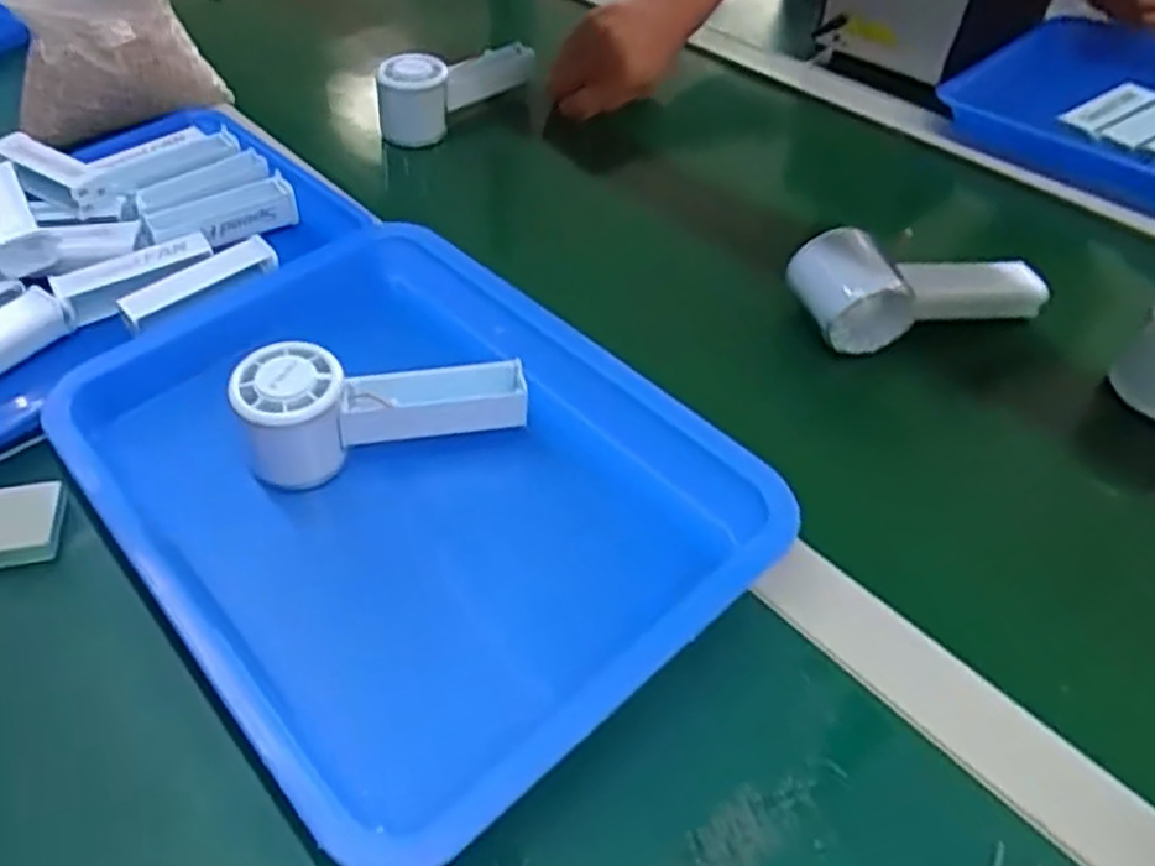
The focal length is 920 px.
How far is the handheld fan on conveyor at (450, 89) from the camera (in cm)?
78.5
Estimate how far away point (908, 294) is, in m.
0.54
